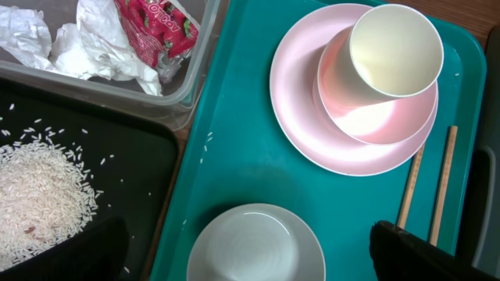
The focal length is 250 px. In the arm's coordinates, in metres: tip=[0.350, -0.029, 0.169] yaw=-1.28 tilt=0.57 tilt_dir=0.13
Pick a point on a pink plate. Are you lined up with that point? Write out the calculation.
Pink plate: pixel (349, 157)
Spot straight below the gripper: (232, 190)
Gap right in the picture ~ 0.124 m
Gap up in the picture ~ 0.036 m
Picture right, in the arm's axes = (cos(yaw), sin(yaw)) = (cos(-1.28), sin(-1.28)) = (0.287, -0.958)
Picture up, in the arm's axes = (-sin(yaw), cos(yaw)) = (0.958, 0.287)
Move = gap right * picture right + gap up * picture up = 0.124 * (0.287, -0.958) + 0.036 * (0.958, 0.287) = (0.070, -0.108) m
Goal = tip + move = (0.350, -0.029) + (0.070, -0.108) = (0.420, -0.137) m
Distance to move = sqrt(0.070**2 + (-0.108)**2) = 0.129 m
Lined up (within 0.02 m)? 0.129 >= 0.02, so no
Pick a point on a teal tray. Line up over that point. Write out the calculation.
Teal tray: pixel (254, 170)
Spot straight below the gripper: (232, 190)
Gap right in the picture ~ 0.023 m
Gap up in the picture ~ 0.021 m
Picture right, in the arm's axes = (cos(yaw), sin(yaw)) = (cos(-1.28), sin(-1.28)) = (0.287, -0.958)
Picture up, in the arm's axes = (-sin(yaw), cos(yaw)) = (0.958, 0.287)
Move = gap right * picture right + gap up * picture up = 0.023 * (0.287, -0.958) + 0.021 * (0.958, 0.287) = (0.027, -0.016) m
Goal = tip + move = (0.350, -0.029) + (0.027, -0.016) = (0.377, -0.045) m
Distance to move = sqrt(0.027**2 + (-0.016)**2) = 0.031 m
Lined up to begin with (within 0.02 m)? 0.031 >= 0.02, so no
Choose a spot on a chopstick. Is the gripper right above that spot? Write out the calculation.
Chopstick: pixel (451, 135)
Spot straight below the gripper: (232, 190)
Gap right in the picture ~ 0.253 m
Gap up in the picture ~ 0.064 m
Picture right, in the arm's axes = (cos(yaw), sin(yaw)) = (cos(-1.28), sin(-1.28)) = (0.287, -0.958)
Picture up, in the arm's axes = (-sin(yaw), cos(yaw)) = (0.958, 0.287)
Move = gap right * picture right + gap up * picture up = 0.253 * (0.287, -0.958) + 0.064 * (0.958, 0.287) = (0.134, -0.224) m
Goal = tip + move = (0.350, -0.029) + (0.134, -0.224) = (0.484, -0.253) m
Distance to move = sqrt(0.134**2 + (-0.224)**2) = 0.261 m
Lined up (within 0.02 m)? 0.261 >= 0.02, so no
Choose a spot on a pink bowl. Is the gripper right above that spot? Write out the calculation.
Pink bowl: pixel (384, 123)
Spot straight below the gripper: (232, 190)
Gap right in the picture ~ 0.166 m
Gap up in the picture ~ 0.074 m
Picture right, in the arm's axes = (cos(yaw), sin(yaw)) = (cos(-1.28), sin(-1.28)) = (0.287, -0.958)
Picture up, in the arm's axes = (-sin(yaw), cos(yaw)) = (0.958, 0.287)
Move = gap right * picture right + gap up * picture up = 0.166 * (0.287, -0.958) + 0.074 * (0.958, 0.287) = (0.119, -0.138) m
Goal = tip + move = (0.350, -0.029) + (0.119, -0.138) = (0.469, -0.167) m
Distance to move = sqrt(0.119**2 + (-0.138)**2) = 0.182 m
Lined up (within 0.02 m)? 0.182 >= 0.02, so no
